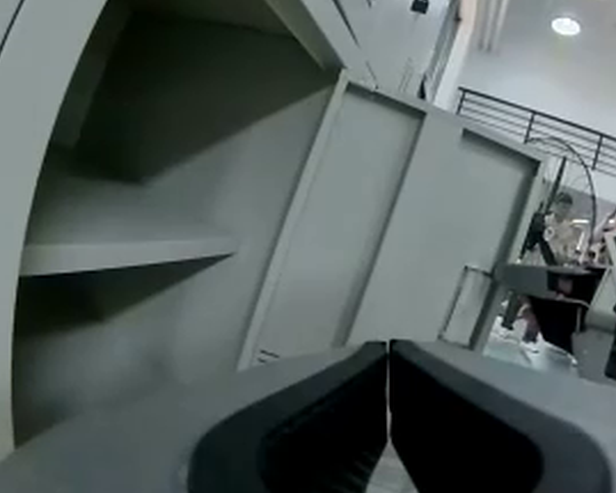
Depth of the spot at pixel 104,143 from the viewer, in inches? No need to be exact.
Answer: 19 inches
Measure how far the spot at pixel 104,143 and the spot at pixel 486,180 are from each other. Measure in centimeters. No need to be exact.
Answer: 52 centimeters
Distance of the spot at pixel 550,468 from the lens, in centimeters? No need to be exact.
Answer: 5 centimeters
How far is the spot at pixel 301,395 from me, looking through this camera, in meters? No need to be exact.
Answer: 0.08 meters
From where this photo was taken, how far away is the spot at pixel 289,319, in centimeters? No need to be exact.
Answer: 39 centimeters
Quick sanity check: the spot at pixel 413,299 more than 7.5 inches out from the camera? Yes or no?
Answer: Yes
